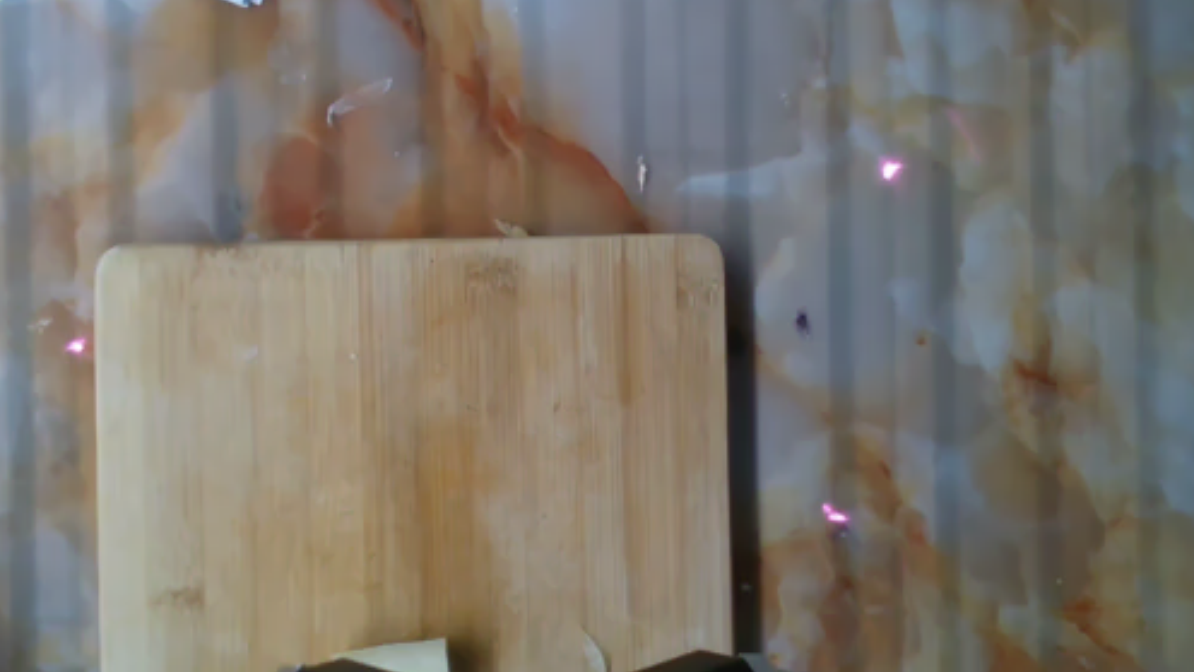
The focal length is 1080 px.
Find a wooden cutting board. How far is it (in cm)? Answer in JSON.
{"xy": [410, 417], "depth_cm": 40.7}
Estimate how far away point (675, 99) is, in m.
0.427
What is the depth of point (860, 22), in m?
0.429
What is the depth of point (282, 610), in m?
0.405
